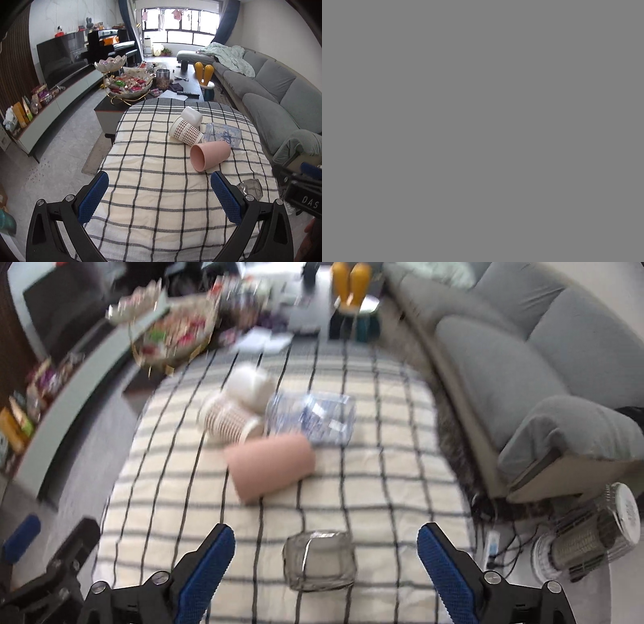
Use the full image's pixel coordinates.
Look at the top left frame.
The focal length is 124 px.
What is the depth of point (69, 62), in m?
1.31
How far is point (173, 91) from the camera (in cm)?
81.4
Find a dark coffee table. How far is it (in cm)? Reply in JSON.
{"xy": [107, 105], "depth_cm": 71.4}
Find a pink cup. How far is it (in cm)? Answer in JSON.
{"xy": [209, 155], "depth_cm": 28.1}
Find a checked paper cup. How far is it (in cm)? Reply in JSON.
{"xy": [186, 131], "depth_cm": 35.2}
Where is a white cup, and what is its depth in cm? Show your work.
Position in the image: (191, 116)
Opposite edges: (182, 110), (201, 122)
Size in pixels = √((201 - 182)² + (122 - 110)²) = 22 px
True size ≈ 7.5 cm
Distance from the camera = focal length × true size / size in pixels = 124 × 7.5 / 22 = 42.3 cm
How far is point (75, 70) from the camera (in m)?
1.47
